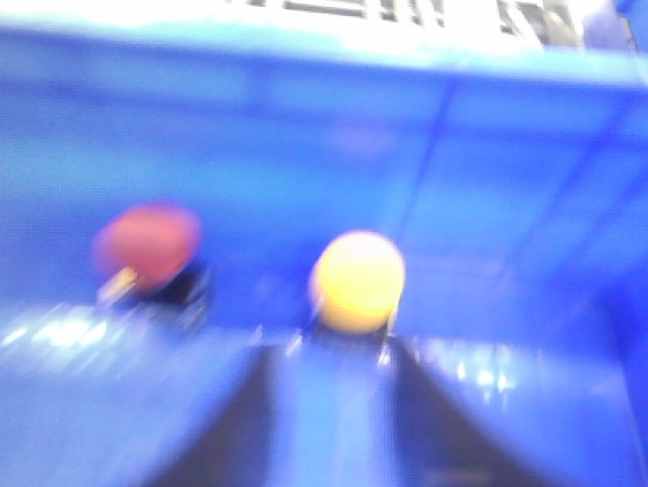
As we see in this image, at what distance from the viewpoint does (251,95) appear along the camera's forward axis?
0.688 feet

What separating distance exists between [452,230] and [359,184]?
0.185 feet

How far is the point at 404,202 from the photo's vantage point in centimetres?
25.8

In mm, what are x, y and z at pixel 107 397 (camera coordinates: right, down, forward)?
(-107, 76, 284)

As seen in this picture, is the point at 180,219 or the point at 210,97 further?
the point at 180,219

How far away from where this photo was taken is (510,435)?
0.258ft

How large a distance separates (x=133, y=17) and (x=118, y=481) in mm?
176

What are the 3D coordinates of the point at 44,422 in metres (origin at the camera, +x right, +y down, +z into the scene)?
(-0.133, 0.085, 0.276)

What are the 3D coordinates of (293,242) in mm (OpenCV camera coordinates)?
(-16, 0, 293)

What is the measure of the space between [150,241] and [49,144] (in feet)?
0.191

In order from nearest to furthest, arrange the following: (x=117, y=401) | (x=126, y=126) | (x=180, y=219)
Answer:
(x=126, y=126) < (x=180, y=219) < (x=117, y=401)

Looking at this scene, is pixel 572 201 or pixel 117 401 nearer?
pixel 572 201

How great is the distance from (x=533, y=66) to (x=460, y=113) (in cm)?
2.9

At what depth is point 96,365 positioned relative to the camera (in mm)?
291

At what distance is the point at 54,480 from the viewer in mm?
264

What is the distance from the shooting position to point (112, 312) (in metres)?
0.305

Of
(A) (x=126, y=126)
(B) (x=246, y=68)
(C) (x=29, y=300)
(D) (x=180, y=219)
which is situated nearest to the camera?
(B) (x=246, y=68)

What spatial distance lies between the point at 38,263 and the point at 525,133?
25.9 centimetres

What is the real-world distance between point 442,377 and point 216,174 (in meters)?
0.169

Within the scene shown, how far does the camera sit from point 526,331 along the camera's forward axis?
0.316m

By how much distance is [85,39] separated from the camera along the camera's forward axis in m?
0.195

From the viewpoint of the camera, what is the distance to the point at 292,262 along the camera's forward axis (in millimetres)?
307

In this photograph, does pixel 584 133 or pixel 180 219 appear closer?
pixel 584 133
